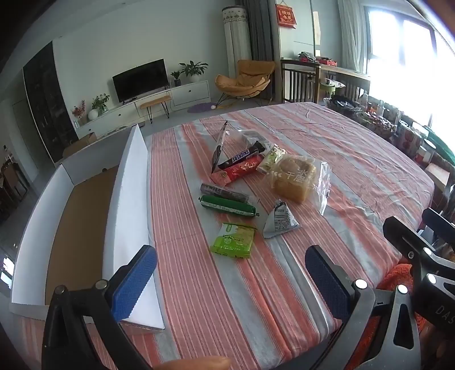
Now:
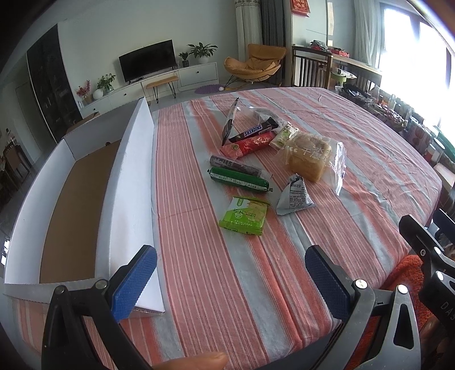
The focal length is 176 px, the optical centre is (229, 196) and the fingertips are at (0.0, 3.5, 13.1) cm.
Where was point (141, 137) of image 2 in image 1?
[136, 165]
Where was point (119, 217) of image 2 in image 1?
[121, 250]
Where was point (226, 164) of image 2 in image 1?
[215, 191]
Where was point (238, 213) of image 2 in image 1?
[227, 239]
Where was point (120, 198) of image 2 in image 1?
[119, 230]
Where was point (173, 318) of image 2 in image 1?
[172, 334]
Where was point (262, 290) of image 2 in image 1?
[251, 308]
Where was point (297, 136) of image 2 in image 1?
[282, 160]
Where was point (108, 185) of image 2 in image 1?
[108, 216]
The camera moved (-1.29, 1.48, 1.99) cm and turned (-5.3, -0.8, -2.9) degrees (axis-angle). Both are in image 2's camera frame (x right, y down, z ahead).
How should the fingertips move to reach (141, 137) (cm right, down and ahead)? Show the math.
Same point in image 1: (136, 165)
Lens distortion: too large to triangulate
Estimated depth ≈ 28.2 cm
Right of the camera ≈ -16.3 cm
Down from the camera ≈ -10.8 cm
From the fingertips = (right, down, depth) - fingertips = (-16.3, -10.8, 28.2) - (0.0, 3.5, 13.1) = (-16.3, -14.3, 15.1) cm
Between the fingers? no
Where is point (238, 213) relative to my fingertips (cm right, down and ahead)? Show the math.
Same point in image 1: (227, 239)
Lens distortion: small
With the camera's turn undone = (227, 239) rotated by (5.3, 0.8, 2.9) degrees = (228, 222)
Parallax in x = 228 - 238 = -10 px
Pixels from centre = 228 - 229 = -1 px
Depth = (focal length · move right - pixels from centre · move ahead) / parallax = (176 · (-1.29) - (-1) · 1.99) / (-10) = (-227.04 - (-1.99)) / (-10) = -225.05 / (-10) = 22.5 cm
Right of the camera = (x - centre x) · depth / focal length = (238 - 229) · 22.5 / 176 = 1.2 cm
Down from the camera = (y - centre y) · depth / focal length = (213 - 196) · 22.5 / 176 = 2.2 cm
From the fingertips = (right, down, depth) - fingertips = (1.2, 2.2, 22.5) - (0.0, 3.5, 13.1) = (1.2, -1.3, 9.4) cm
Between the fingers? no
